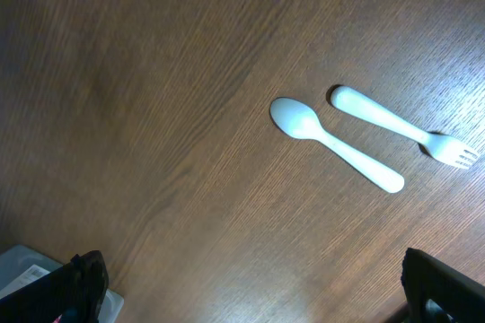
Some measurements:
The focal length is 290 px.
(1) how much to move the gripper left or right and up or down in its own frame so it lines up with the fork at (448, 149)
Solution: Move 19.2 cm to the right and 3.4 cm down.
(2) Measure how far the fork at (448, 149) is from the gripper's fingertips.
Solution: 27.0 cm away.
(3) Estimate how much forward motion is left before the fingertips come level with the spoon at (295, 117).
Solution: 20.3 cm from the fingertips.
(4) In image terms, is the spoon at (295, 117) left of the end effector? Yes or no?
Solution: no
